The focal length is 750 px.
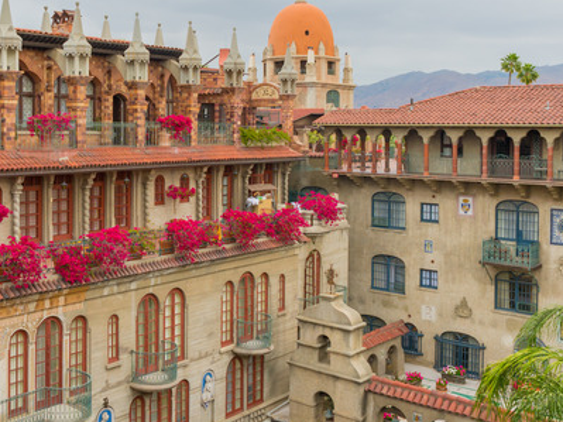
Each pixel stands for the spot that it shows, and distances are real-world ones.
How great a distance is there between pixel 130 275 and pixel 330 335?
9.33 metres

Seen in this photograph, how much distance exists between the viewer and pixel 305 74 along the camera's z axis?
73.6 metres

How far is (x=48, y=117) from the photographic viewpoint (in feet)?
88.1

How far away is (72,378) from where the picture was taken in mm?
26288

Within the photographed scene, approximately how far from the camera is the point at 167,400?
30.4 m

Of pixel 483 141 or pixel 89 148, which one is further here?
pixel 483 141

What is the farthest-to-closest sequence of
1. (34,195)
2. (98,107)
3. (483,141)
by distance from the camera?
(483,141)
(98,107)
(34,195)

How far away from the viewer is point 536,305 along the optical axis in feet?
134

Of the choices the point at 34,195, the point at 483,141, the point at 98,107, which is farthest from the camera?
the point at 483,141

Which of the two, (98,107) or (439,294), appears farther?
(439,294)

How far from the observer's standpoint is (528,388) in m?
16.8

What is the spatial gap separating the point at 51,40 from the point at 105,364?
12.9 meters

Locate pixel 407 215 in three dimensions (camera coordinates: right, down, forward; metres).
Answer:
(7.08, 0.22, 44.15)

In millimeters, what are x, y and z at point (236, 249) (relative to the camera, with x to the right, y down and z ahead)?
(-2011, 1674, 33151)

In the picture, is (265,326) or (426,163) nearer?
(265,326)

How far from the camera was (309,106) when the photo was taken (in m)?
74.3

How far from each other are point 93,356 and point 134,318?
7.64ft

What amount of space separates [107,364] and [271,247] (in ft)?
34.0

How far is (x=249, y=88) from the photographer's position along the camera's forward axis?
135ft

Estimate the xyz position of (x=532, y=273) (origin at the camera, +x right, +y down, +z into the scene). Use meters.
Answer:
(12.81, 3.16, 40.75)

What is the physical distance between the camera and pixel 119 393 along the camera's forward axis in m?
28.2

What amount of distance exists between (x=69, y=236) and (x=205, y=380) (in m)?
8.62

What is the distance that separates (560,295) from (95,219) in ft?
79.3
